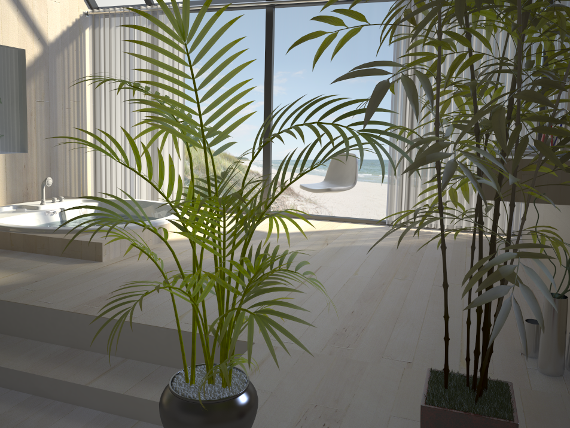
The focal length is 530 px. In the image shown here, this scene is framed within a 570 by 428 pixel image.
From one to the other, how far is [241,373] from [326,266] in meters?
2.02

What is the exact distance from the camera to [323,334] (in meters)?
2.30

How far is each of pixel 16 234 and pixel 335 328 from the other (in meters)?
2.42

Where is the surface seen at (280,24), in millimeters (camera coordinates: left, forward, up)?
(134, 14742, 5364)

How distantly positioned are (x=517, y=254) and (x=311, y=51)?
14650mm

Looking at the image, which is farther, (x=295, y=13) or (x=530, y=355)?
(x=295, y=13)

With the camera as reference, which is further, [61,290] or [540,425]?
[61,290]

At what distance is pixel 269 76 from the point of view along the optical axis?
202 inches

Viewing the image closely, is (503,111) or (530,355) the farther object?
(530,355)

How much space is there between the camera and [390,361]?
2.06m

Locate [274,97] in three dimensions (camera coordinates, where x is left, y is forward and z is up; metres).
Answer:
(0.29, 15.07, 3.36)

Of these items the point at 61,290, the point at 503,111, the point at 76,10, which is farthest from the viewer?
the point at 76,10

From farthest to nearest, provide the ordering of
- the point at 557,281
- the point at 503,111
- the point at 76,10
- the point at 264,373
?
the point at 76,10 > the point at 557,281 > the point at 264,373 > the point at 503,111

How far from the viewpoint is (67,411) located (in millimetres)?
2147

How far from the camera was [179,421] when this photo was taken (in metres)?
1.31

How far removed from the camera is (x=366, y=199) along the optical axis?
15.3m

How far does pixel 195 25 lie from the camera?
110 centimetres

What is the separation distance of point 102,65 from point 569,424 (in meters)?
5.38

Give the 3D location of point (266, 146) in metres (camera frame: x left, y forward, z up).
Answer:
(0.18, 5.24, 0.67)

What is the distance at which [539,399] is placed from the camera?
70.7 inches

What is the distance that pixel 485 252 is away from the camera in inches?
155

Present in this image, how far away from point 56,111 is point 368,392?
4.67 metres

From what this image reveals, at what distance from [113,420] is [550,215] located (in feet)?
7.99
